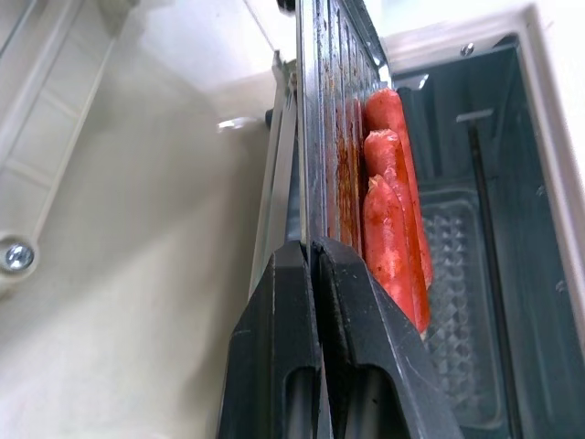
Which is the far one, the spot at (333, 112) or the spot at (552, 144)? Tell me briefly.
The spot at (552, 144) is more distant.
Which is further off, the spot at (541, 122) or the spot at (37, 112)? Tell me briefly.
the spot at (541, 122)
Compute the depth difference, the spot at (346, 23) minus the spot at (358, 364). (in cm) Tell me briefly.
Depth difference is 11.6 cm.
Taking 19 cm as the threshold, is the spot at (316, 97) beyond it from the camera?
No.
Estimate the true distance between the spot at (552, 144) and the spot at (346, 23). (in cm) Tell me briefly.
~11.3 cm
